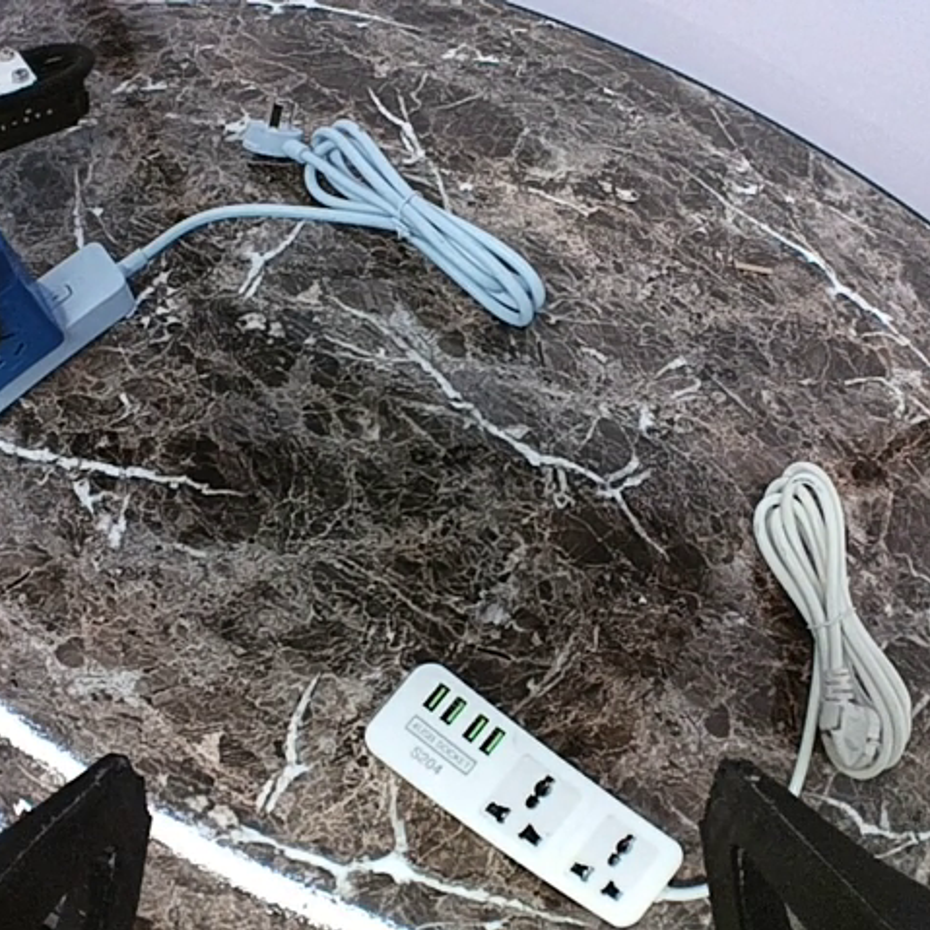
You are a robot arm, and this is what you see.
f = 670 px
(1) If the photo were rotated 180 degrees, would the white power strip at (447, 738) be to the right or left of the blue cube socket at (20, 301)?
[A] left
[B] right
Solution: [A]
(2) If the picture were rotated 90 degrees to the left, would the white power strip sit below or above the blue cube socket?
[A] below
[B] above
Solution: [B]
